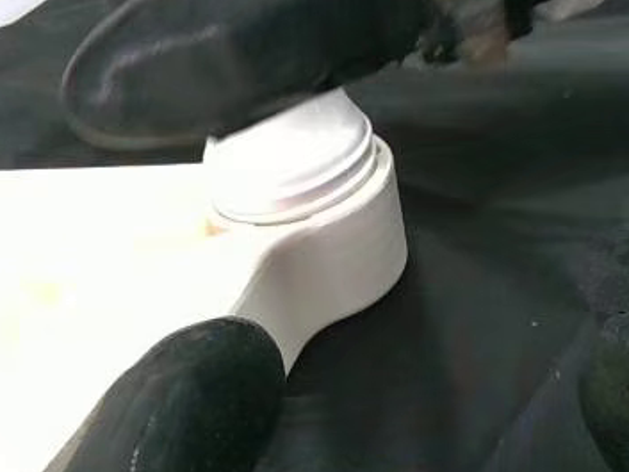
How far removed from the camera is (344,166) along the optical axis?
19.2cm

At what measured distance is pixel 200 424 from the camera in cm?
7.4

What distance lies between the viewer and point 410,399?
0.620 ft

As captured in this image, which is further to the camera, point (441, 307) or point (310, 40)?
point (441, 307)

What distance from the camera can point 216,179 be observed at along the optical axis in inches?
7.90

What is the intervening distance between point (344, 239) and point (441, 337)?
4.2 centimetres

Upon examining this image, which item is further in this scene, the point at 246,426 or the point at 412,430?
the point at 412,430

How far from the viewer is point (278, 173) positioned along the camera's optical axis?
0.190m

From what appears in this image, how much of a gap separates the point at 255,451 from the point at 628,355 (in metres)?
0.047

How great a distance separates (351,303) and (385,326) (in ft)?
0.050

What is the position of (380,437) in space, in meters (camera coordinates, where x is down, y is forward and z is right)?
(0.051, 0.181, 0.017)

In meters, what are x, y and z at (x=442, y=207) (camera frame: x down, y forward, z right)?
(-0.010, 0.261, 0.047)

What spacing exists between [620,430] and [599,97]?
235 millimetres

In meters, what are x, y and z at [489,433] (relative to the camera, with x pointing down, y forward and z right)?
(0.048, 0.170, 0.043)

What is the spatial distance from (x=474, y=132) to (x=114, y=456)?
25.1 cm

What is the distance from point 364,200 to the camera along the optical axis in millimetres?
193

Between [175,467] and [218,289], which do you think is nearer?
[175,467]

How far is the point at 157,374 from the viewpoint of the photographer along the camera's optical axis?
0.077m

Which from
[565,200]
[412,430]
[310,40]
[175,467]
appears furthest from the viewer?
[565,200]

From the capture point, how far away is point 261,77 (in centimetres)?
12.9

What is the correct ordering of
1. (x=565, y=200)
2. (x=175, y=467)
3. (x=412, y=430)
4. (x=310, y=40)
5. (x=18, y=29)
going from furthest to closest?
(x=18, y=29) > (x=565, y=200) > (x=412, y=430) > (x=310, y=40) > (x=175, y=467)

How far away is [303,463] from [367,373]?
34mm

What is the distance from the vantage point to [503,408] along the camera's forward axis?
0.577 feet
